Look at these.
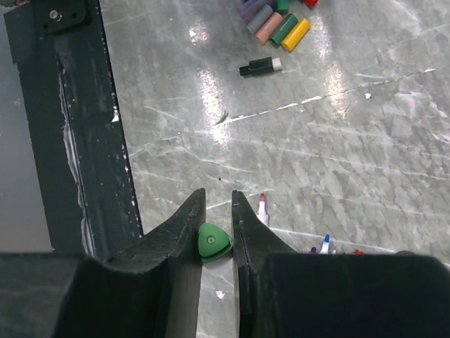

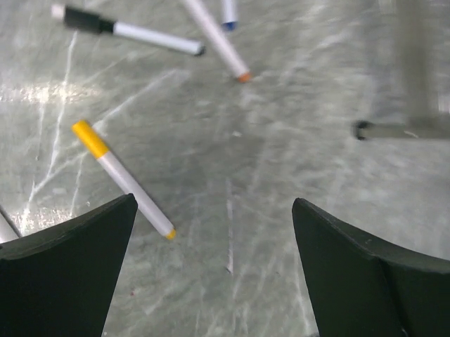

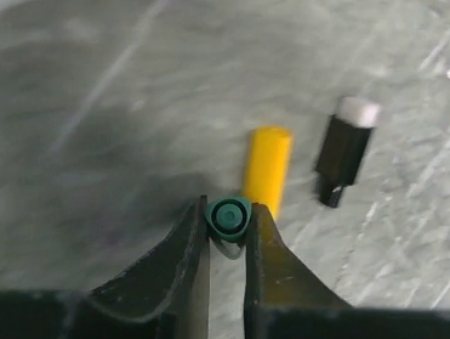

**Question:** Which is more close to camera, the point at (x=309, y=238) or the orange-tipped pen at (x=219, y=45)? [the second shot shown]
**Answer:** The point at (x=309, y=238)

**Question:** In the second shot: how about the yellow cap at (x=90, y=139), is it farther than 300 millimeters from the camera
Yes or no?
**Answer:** No

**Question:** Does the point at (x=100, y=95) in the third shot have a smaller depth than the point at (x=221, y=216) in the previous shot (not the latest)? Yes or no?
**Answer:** Yes

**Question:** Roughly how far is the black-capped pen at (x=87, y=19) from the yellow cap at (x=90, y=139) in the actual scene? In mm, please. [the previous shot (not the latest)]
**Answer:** 86 millimeters

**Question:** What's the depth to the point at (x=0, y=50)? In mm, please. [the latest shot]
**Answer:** 105 millimeters

